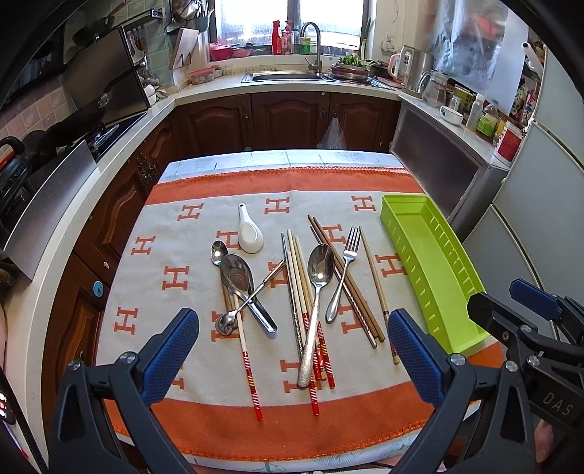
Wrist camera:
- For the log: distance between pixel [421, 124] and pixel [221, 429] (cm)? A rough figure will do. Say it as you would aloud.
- One hundred fifteen centimetres.
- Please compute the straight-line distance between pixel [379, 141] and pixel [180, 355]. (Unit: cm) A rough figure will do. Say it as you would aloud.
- One hundred twenty-nine centimetres.
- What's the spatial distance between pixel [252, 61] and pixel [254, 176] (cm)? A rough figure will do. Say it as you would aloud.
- One hundred eighteen centimetres.
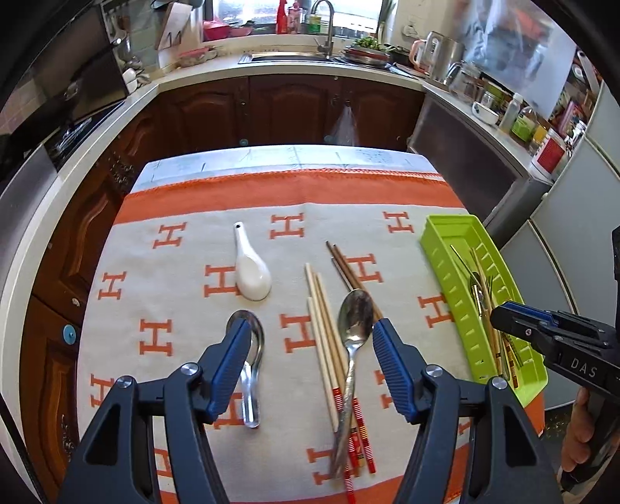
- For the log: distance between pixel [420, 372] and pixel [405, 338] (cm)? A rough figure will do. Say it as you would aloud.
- Nineteen centimetres.
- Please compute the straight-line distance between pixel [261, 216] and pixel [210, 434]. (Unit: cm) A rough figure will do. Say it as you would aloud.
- Twenty-nine centimetres.
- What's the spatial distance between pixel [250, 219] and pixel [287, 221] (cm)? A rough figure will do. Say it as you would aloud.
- Five centimetres.
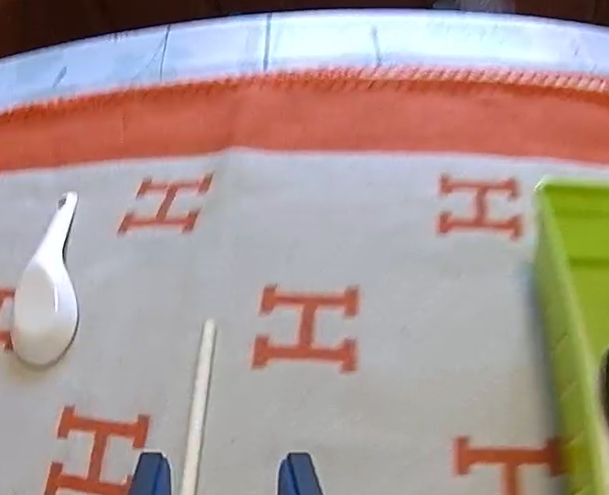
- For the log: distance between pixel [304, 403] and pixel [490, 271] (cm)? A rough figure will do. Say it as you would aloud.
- Eleven centimetres.
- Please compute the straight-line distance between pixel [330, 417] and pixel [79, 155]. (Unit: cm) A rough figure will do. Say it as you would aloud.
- Twenty-five centimetres.
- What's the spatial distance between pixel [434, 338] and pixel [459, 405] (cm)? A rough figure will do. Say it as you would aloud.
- Three centimetres.
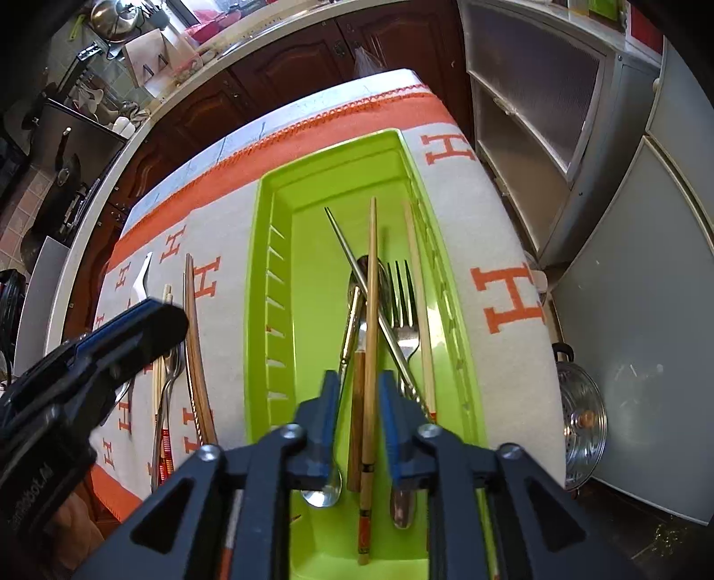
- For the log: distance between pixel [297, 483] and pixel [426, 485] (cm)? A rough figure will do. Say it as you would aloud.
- Four centimetres.
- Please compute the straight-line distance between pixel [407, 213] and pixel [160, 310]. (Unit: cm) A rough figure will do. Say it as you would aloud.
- Seventeen centimetres.
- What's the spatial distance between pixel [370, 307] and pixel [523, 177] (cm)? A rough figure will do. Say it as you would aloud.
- Seventy-four centimetres.
